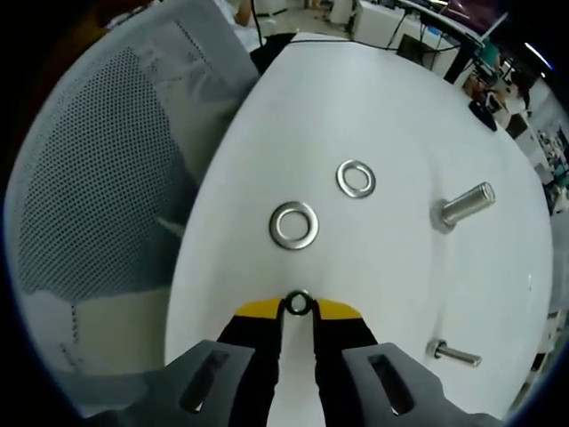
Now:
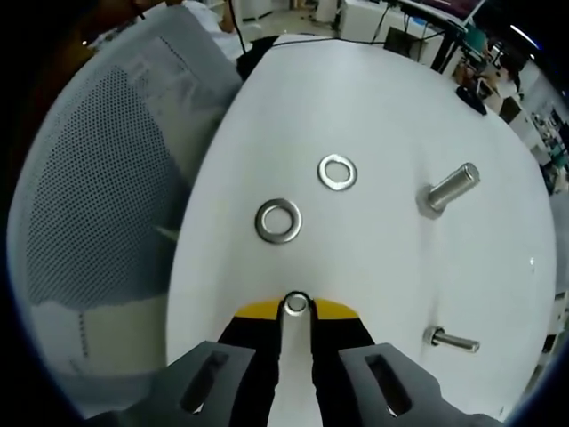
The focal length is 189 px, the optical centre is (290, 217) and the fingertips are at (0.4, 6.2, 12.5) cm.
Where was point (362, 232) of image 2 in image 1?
[377, 242]
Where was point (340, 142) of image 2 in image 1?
[356, 148]
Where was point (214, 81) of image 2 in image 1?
[229, 72]
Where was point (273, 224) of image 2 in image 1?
[288, 229]
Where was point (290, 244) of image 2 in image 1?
[304, 250]
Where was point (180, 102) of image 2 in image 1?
[188, 92]
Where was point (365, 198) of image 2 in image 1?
[382, 207]
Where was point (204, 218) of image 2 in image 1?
[212, 216]
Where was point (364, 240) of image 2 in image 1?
[378, 250]
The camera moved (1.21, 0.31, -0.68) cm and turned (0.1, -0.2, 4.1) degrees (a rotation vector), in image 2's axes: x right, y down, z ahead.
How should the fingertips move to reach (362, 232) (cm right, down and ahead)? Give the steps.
Same point in image 1: (377, 242)
Lens distortion: too large to triangulate
Depth by eye ≈ 13.9 cm
Right of the camera ≈ 5.5 cm
Down from the camera ≈ 1.2 cm
From the fingertips = (right, down, depth) - fingertips = (5.5, 1.2, 13.9) - (0.4, 6.2, 12.5) = (5.1, -5.0, 1.4) cm
Would closing now pinch that exact spot? no
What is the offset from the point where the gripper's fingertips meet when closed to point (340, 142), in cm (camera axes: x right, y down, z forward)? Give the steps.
Same point in image 1: (356, 148)
Lens distortion: too large to triangulate
Depth by eye ≈ 16.5 cm
Right of the camera ≈ 4.7 cm
Down from the camera ≈ -7.1 cm
From the fingertips = (right, down, depth) - fingertips = (4.7, -7.1, 16.5) - (0.4, 6.2, 12.5) = (4.3, -13.3, 4.0) cm
Would closing now pinch that exact spot? no
